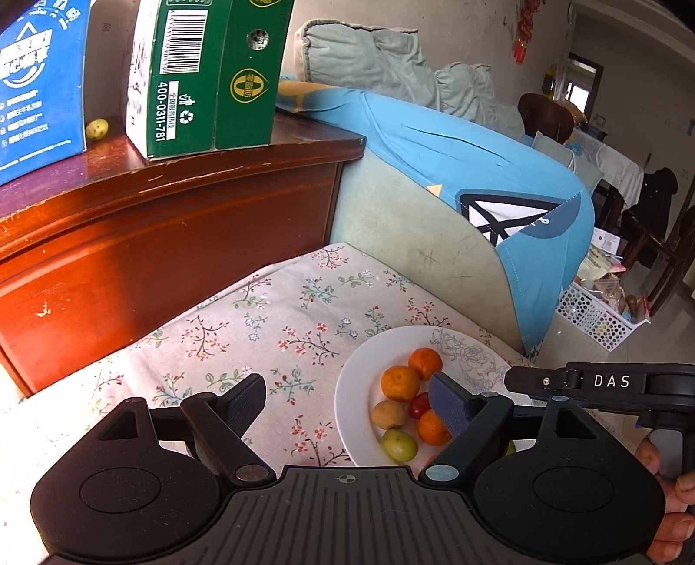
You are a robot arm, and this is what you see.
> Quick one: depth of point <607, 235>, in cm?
104.3 cm
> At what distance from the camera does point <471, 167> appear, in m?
0.312 m
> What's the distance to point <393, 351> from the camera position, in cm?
31.9 cm
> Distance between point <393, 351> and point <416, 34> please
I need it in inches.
37.6 in
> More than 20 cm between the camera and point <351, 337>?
yes
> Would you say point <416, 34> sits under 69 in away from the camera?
yes
